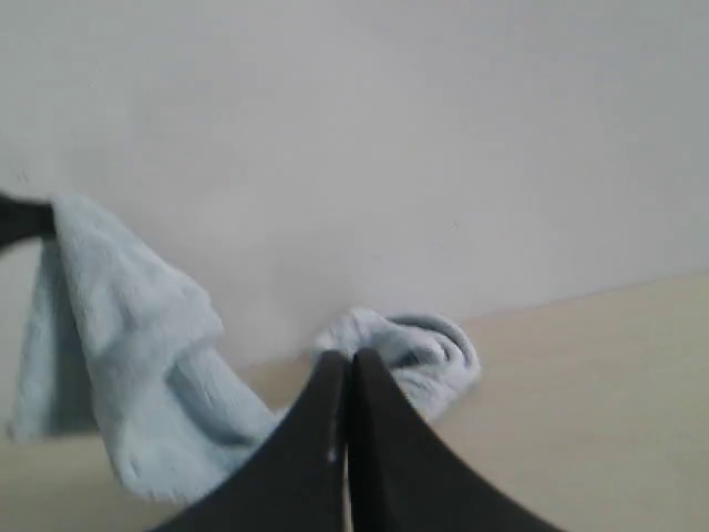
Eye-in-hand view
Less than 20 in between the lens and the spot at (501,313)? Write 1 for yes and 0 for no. 0
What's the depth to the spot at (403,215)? That's 652 mm.
